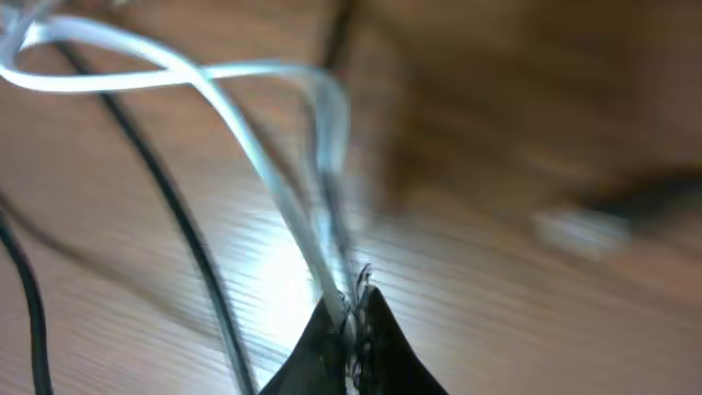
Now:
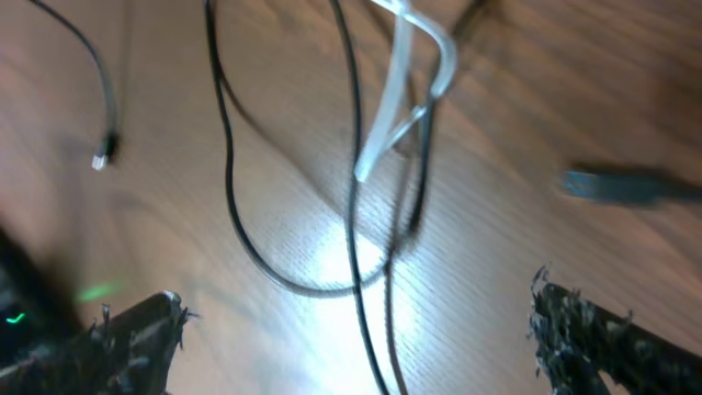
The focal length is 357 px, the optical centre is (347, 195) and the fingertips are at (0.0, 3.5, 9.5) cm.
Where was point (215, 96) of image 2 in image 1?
[6, 248]
